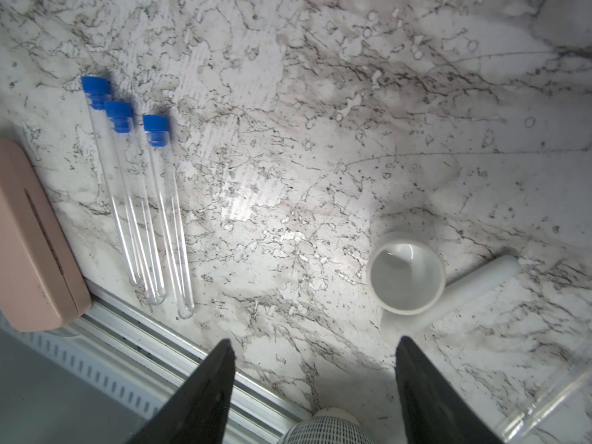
- approach-axis distance from the fingertips to the white mortar bowl @ [406, 282]: 6.9 cm
- approach-axis distance from the fingertips to the white pestle @ [477, 284]: 6.3 cm
- the white pestle @ [477, 284] lateral displacement from the gripper axis: right 11.1 cm
- lateral correction for the white mortar bowl @ [406, 282]: right 6.8 cm
